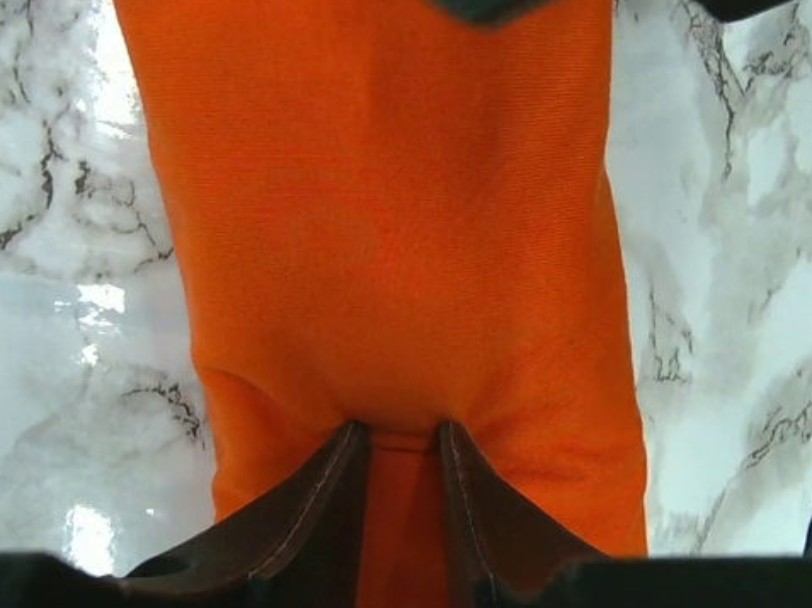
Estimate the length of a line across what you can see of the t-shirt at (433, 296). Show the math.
True size ≈ 9.0 cm
Endpoints: (190, 314), (625, 283)
Size in pixels = √((625 - 190)² + (314 - 283)²) = 436 px
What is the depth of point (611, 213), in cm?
14.0
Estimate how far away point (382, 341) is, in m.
0.126
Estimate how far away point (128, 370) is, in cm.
14.9
